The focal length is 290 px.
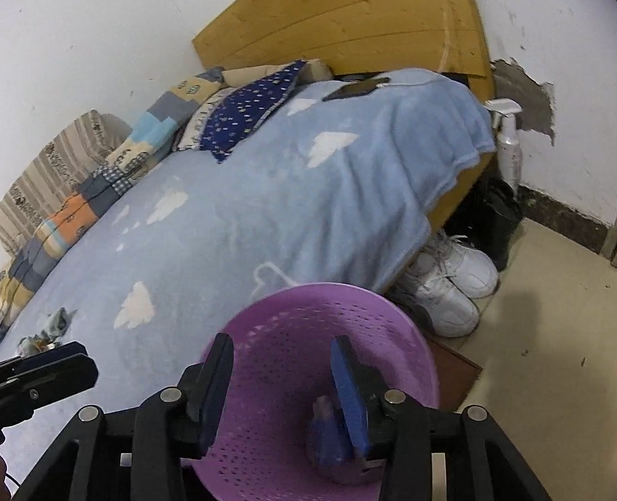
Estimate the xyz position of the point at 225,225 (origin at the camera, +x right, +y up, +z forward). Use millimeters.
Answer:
(-118, 36, 396)

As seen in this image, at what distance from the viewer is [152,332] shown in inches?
12.22

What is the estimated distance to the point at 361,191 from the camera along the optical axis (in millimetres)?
351

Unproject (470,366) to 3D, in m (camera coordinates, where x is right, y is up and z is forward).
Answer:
(0.274, -0.185, 0.391)

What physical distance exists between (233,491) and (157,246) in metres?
0.414

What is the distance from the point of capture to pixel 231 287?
0.322 metres

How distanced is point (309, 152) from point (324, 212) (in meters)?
0.143

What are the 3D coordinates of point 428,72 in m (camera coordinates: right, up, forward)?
(0.231, 0.331, 0.421)

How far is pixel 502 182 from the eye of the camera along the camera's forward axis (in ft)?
1.545

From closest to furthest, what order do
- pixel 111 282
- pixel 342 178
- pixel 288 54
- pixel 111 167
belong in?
pixel 342 178
pixel 111 282
pixel 288 54
pixel 111 167

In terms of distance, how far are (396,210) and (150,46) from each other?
1.476 metres

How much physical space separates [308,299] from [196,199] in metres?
0.363

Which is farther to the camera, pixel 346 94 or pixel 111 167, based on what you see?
pixel 111 167

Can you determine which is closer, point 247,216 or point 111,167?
point 247,216

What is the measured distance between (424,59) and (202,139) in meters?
0.633

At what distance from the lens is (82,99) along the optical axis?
0.895m

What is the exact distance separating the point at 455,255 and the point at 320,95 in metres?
0.463

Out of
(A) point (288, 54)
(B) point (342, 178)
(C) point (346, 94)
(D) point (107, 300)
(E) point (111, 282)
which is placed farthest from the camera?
(A) point (288, 54)

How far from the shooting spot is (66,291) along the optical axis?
55.6 centimetres

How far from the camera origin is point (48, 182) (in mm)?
844

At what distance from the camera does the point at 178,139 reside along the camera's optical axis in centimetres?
93.6

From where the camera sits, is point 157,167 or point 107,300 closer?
point 107,300

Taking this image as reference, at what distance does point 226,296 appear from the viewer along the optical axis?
31.7 cm
